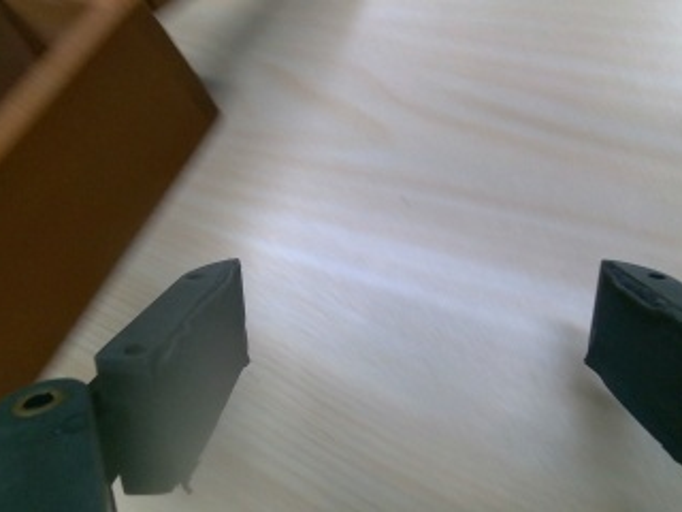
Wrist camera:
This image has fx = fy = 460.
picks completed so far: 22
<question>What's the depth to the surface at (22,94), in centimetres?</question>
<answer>about 12.3 centimeters</answer>
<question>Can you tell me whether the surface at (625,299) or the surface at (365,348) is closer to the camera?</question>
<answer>the surface at (625,299)</answer>
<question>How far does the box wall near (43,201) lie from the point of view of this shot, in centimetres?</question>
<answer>about 13.2 centimeters</answer>
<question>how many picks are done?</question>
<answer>22 picks done</answer>
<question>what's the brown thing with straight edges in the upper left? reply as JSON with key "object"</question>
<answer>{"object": "part of a brown box or tray"}</answer>
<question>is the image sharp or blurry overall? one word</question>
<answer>Blurry</answer>
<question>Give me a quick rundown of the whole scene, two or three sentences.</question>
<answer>Wrist view looking down at a pale surface with faint wood grain. Two dark gripper fingers are open at the lower left and right with nothing between them. Part of a brown, box-like object sits along the left side.</answer>
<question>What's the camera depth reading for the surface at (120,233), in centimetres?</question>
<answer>about 15.6 centimeters</answer>
